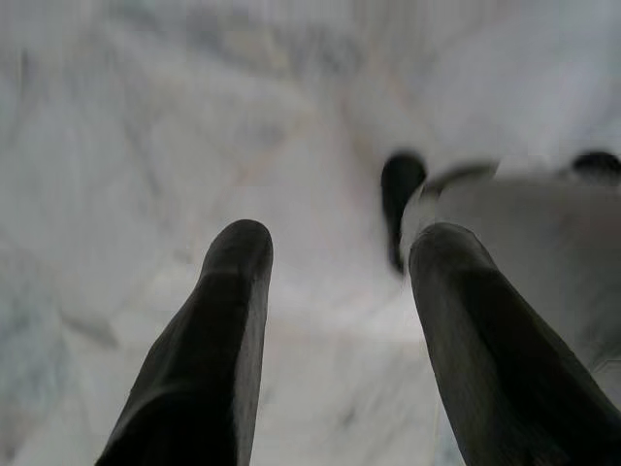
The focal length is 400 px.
1. the depth at pixel (121, 77) (mm)? Leave out the unit.
587
2. Given 1000 mm, is pixel (262, 119) nearer the camera than that?
yes
3. Which is nearer to the camera, would you say: pixel (303, 416) or pixel (243, 33)?
pixel (243, 33)
